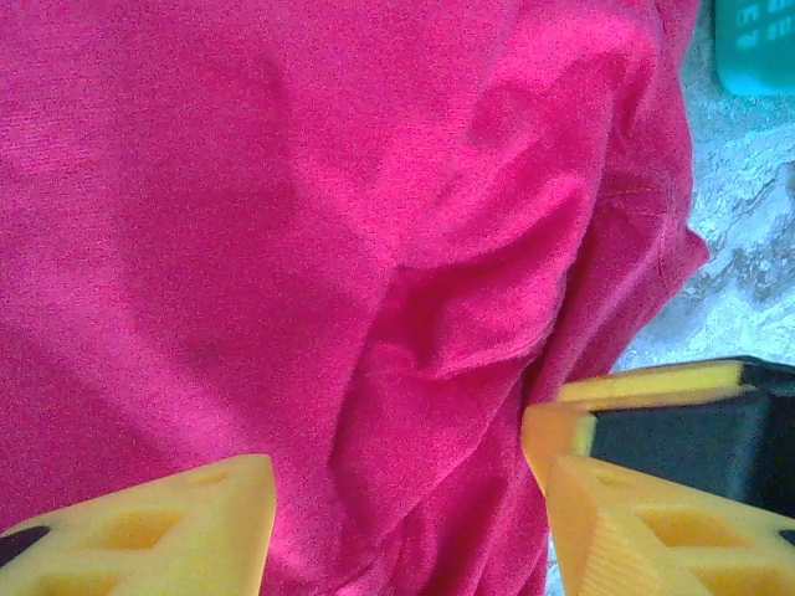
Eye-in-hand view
Am I, at my fingertips, closer than 0.1 m to the teal basket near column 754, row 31?
no
